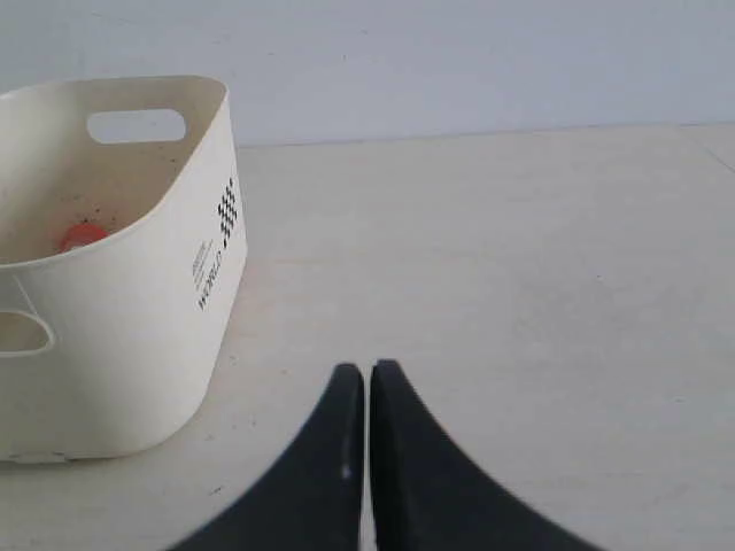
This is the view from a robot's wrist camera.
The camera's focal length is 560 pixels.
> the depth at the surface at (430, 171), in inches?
23.1 in.
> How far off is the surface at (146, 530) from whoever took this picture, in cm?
28.0 cm.
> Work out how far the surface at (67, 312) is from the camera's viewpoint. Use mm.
243 mm.
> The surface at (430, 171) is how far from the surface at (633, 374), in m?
0.302 m.
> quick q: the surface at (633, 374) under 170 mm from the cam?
No.
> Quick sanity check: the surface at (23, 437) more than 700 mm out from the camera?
No.
